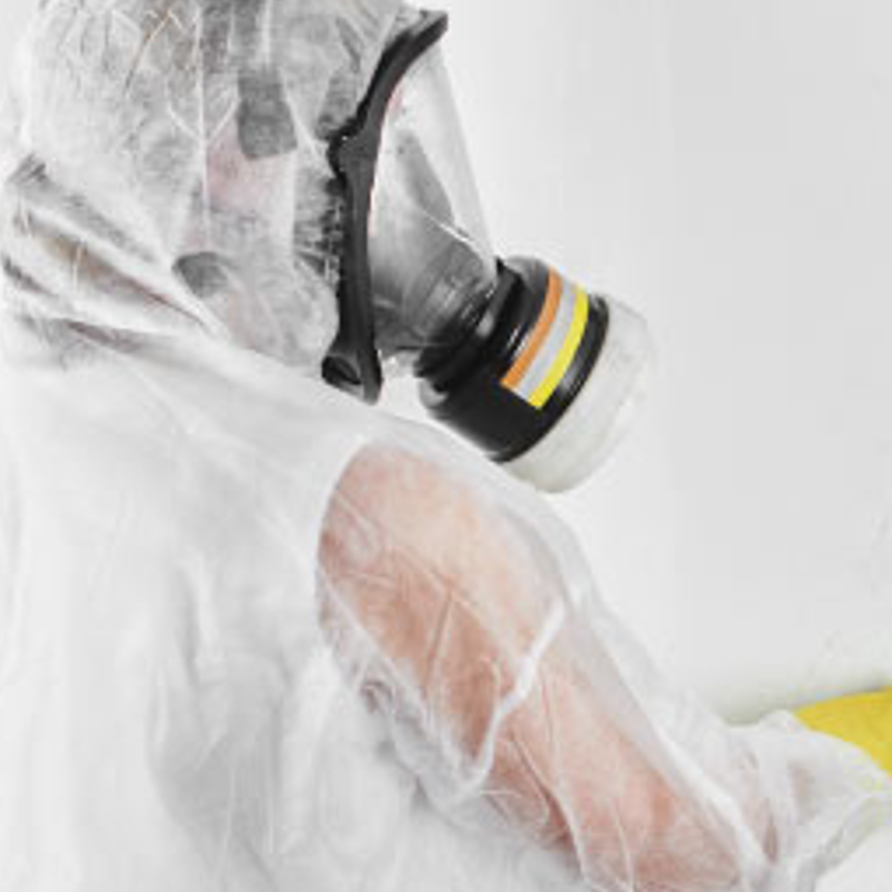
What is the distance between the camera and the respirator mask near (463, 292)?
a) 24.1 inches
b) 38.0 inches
b
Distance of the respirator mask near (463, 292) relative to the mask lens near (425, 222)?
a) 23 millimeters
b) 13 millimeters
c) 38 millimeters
c
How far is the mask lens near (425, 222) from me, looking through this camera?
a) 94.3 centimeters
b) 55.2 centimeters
a
